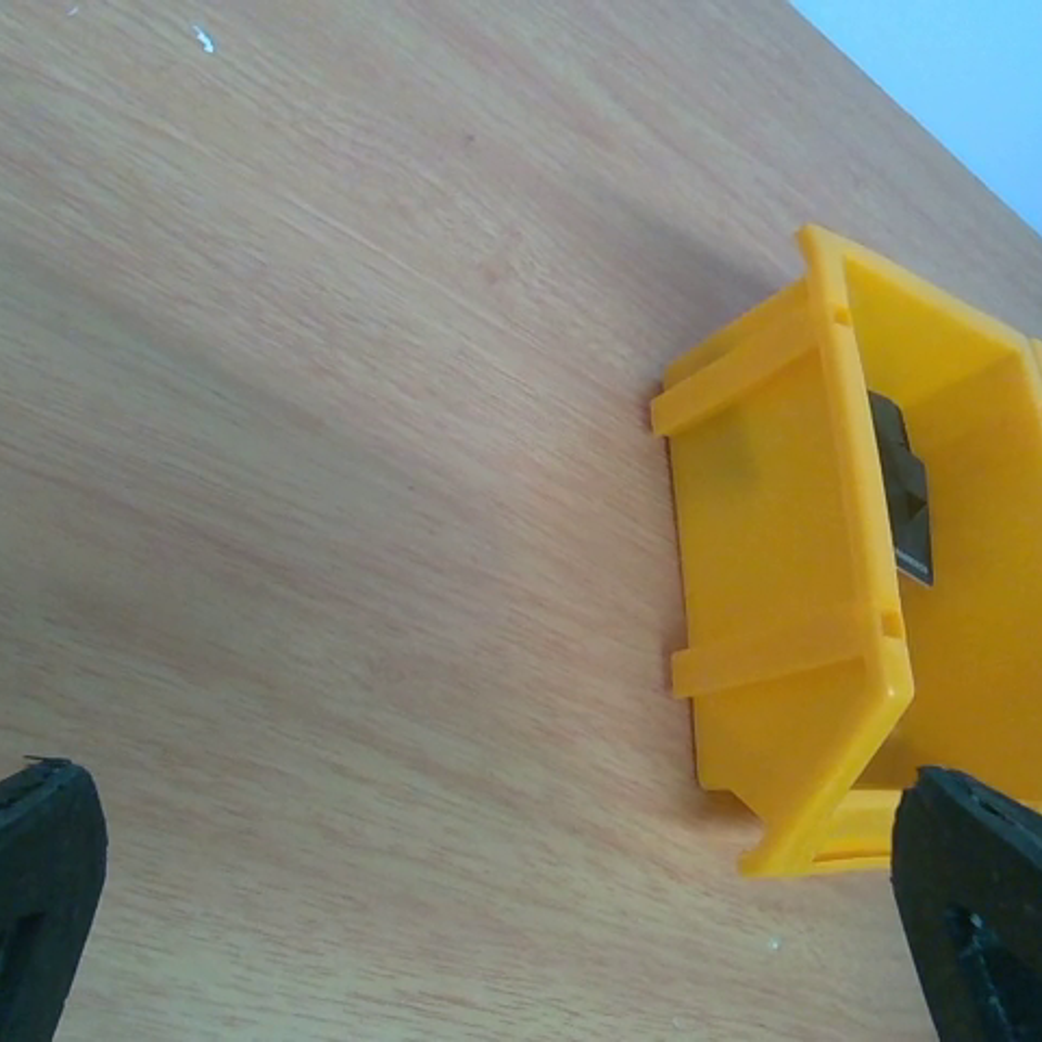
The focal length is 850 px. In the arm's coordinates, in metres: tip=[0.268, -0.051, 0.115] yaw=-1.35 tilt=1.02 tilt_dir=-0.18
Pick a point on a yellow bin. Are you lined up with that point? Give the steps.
Yellow bin: at (834, 674)
Spot straight below the gripper: (217, 860)
Offset right in the picture ~ 0.125 m
Offset up in the picture ~ 0.047 m
Picture right, in the arm's axes = (cos(yaw), sin(yaw)) = (cos(-1.35), sin(-1.35)) = (0.219, -0.976)
Picture up, in the arm's axes = (-sin(yaw), cos(yaw)) = (0.976, 0.219)
Move = offset right * picture right + offset up * picture up = 0.125 * (0.219, -0.976) + 0.047 * (0.976, 0.219) = (0.073, -0.112) m
Target = tip + move = (0.268, -0.051) + (0.073, -0.112) = (0.341, -0.163) m
Length of the move = sqrt(0.073**2 + (-0.112)**2) = 0.134 m
Lined up (within 0.02 m)? 0.134 >= 0.02, so no
